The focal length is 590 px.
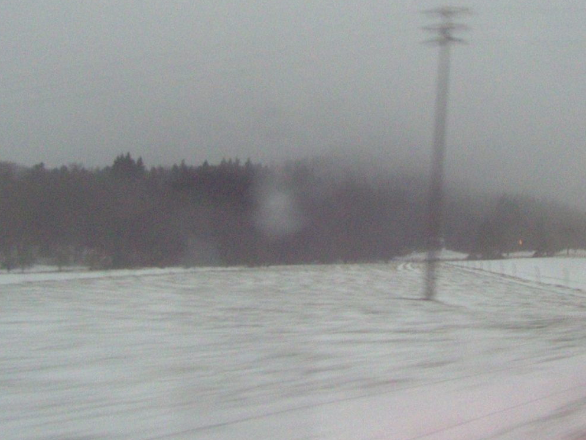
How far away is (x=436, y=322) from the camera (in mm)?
16401

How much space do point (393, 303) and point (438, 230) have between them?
15.3 feet

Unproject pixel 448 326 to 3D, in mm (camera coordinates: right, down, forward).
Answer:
(3898, 2581, 14533)

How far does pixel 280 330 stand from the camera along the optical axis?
567 inches

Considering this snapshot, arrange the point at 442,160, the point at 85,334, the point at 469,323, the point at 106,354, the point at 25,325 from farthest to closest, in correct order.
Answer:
the point at 442,160, the point at 25,325, the point at 469,323, the point at 85,334, the point at 106,354

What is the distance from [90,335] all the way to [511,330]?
9.98 metres

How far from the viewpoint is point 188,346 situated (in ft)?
39.4

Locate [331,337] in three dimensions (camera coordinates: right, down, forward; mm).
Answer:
(880, 2614, 13365)

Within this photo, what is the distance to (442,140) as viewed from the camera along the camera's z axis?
86.4ft

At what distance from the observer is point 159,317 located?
18.6m

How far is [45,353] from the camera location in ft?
37.8

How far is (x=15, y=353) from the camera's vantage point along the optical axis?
11.4m

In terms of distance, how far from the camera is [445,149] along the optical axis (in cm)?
2654

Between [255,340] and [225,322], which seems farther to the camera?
[225,322]

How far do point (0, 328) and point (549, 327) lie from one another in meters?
14.5

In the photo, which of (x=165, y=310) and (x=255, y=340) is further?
(x=165, y=310)

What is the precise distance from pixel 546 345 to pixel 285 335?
5815mm

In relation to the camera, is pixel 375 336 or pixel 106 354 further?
pixel 375 336

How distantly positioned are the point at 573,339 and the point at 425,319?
19.8 ft

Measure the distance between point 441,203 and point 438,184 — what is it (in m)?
0.82

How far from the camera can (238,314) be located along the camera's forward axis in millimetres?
19064

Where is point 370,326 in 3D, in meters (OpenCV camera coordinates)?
(2.03, 2.69, 15.22)

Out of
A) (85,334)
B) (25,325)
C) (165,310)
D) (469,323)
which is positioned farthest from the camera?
(165,310)
